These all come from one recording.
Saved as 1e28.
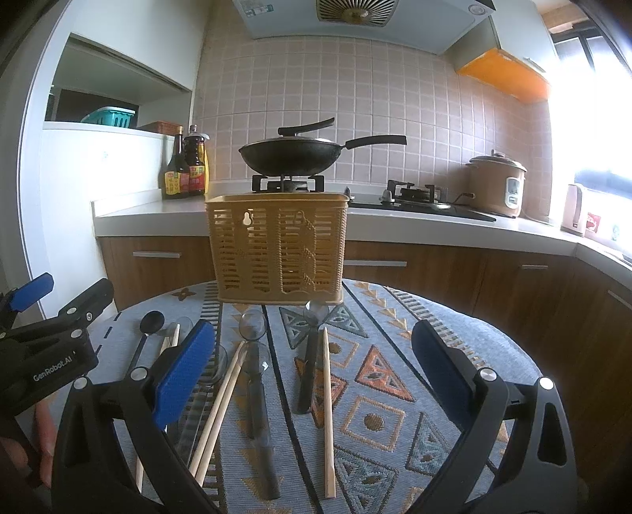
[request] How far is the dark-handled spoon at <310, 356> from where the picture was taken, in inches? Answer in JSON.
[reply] {"estimate_in": 9.4}
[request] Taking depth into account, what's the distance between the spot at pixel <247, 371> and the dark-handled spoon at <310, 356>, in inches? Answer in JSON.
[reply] {"estimate_in": 2.6}
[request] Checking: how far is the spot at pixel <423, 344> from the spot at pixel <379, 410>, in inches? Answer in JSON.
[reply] {"estimate_in": 4.8}
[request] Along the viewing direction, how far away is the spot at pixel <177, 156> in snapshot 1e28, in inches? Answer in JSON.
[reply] {"estimate_in": 28.4}
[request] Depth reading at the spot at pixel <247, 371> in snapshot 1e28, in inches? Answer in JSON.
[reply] {"estimate_in": 8.4}
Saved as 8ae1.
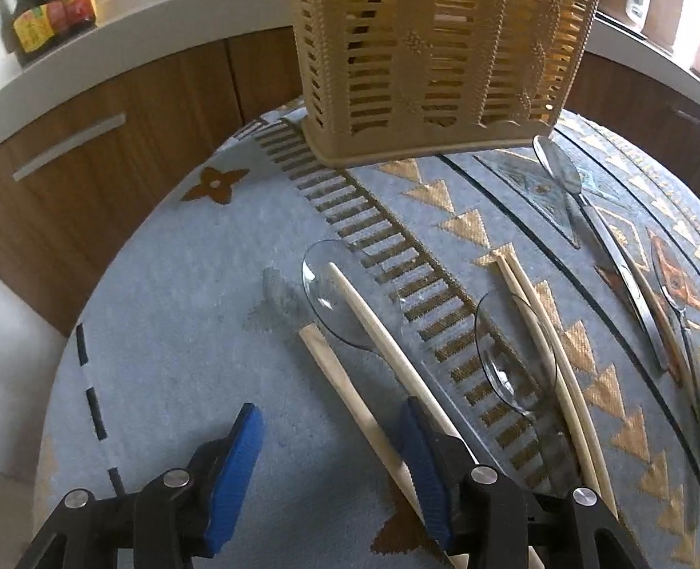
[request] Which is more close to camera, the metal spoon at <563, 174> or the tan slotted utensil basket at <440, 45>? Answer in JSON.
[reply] {"estimate": "tan slotted utensil basket"}
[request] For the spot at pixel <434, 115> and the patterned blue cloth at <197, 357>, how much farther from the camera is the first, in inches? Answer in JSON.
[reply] {"estimate_in": 1.9}
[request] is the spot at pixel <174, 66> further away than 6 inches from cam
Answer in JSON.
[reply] {"estimate": true}
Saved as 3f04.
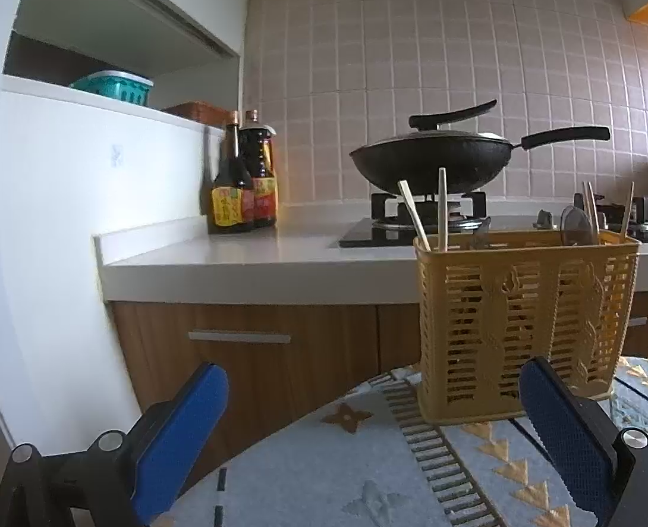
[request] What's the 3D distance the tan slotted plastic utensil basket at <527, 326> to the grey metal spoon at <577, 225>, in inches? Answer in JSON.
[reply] {"estimate_in": 4.7}
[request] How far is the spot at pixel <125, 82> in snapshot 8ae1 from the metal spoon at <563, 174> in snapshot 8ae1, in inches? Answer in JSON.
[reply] {"estimate_in": 13.7}
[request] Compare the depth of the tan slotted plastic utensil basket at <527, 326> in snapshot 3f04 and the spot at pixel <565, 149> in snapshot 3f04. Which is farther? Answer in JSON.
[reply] {"estimate": "spot at pixel <565, 149> in snapshot 3f04"}
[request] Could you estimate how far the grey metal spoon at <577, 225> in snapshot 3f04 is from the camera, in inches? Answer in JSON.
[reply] {"estimate_in": 10.7}
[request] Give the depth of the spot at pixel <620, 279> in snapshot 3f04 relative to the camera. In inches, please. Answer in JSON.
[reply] {"estimate_in": 8.4}
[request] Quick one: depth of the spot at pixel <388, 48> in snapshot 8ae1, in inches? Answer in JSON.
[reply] {"estimate_in": 5.7}
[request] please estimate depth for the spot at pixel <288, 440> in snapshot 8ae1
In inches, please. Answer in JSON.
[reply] {"estimate_in": 4.6}
